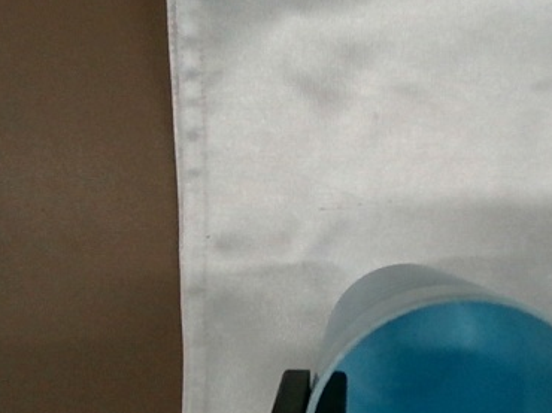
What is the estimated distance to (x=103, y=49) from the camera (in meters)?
0.268

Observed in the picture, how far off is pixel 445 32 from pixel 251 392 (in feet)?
0.605

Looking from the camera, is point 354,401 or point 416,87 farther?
point 416,87

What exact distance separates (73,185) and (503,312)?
0.188 m

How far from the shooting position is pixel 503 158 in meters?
0.257

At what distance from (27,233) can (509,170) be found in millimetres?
218

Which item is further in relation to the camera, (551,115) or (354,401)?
(551,115)

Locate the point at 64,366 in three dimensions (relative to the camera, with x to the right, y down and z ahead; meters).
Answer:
(-0.091, 0.070, 0.266)

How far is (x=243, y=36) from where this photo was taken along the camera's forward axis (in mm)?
253

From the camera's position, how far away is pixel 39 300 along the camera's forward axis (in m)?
0.267

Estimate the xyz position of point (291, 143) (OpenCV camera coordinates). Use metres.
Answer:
(0.007, -0.028, 0.258)

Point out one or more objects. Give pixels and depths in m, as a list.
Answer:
- blue cup (464,392): 0.199 m

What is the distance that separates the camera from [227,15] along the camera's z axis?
0.824ft

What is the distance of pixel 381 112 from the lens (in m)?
0.258

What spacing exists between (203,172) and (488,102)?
133 mm

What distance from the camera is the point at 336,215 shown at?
0.258 meters

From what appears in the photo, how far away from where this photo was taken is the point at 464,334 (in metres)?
0.203
